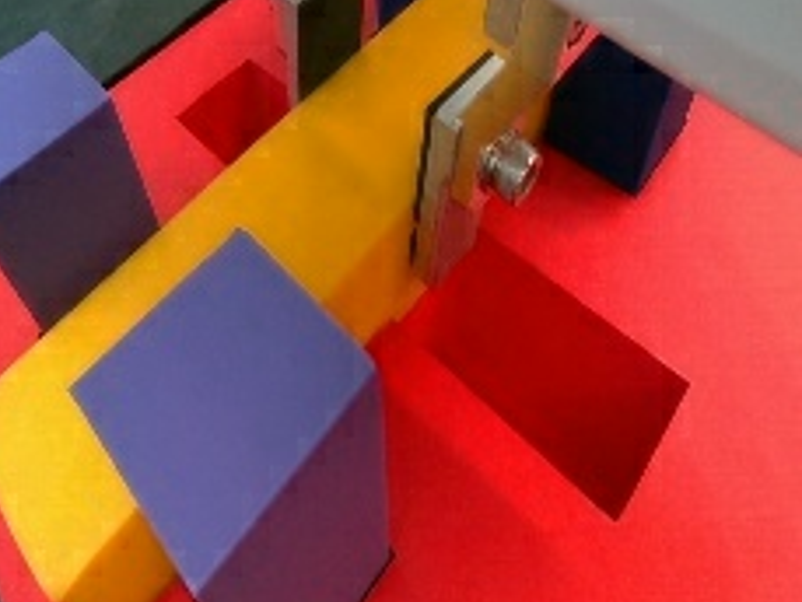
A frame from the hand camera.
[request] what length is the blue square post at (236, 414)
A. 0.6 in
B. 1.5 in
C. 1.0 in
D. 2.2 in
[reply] D
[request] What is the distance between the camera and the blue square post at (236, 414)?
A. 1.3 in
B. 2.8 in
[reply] B
